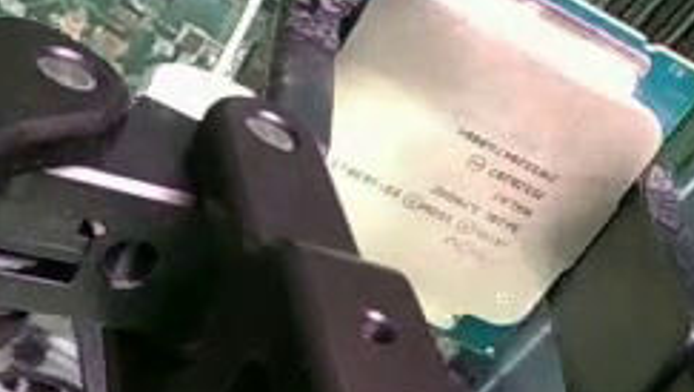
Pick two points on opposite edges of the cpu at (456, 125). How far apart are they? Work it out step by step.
True span ≈ 4.3 cm
Edge pixels: (337, 51), (606, 219)
Apparent span = √((606 − 337)² + (219 − 51)²) = 317 px
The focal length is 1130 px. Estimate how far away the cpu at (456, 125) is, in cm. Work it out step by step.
Distance = focal length × true span / apparent span = 1130 × 4.3 / 317 = 15.3 cm
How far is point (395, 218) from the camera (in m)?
0.151
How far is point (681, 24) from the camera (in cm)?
27.4
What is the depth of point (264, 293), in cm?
9.0
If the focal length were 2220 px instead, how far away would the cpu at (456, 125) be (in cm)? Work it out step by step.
Distance = focal length × true span / apparent span = 2220 × 4.3 / 317 = 30.1 cm
